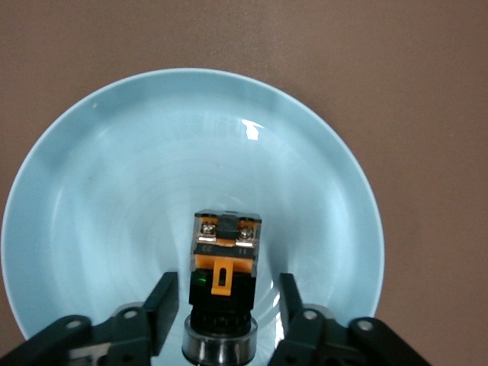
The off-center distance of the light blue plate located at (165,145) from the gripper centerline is 3.1 cm left.
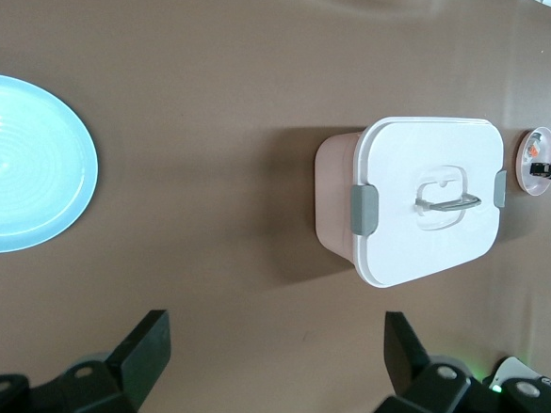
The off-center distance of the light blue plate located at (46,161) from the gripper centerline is 27.4 cm left.
